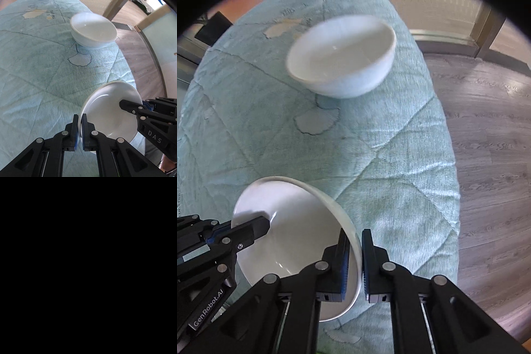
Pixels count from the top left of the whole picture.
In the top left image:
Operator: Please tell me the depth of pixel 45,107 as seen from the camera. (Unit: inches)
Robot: 5.5 in
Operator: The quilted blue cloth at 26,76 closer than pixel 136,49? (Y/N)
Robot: Y
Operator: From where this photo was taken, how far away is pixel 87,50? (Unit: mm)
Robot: 178 mm
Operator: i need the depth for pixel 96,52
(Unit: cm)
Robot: 18.1 cm
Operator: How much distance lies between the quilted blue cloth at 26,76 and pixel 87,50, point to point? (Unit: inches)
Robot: 5.7 in
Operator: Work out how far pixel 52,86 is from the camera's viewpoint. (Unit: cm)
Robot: 14.9 cm
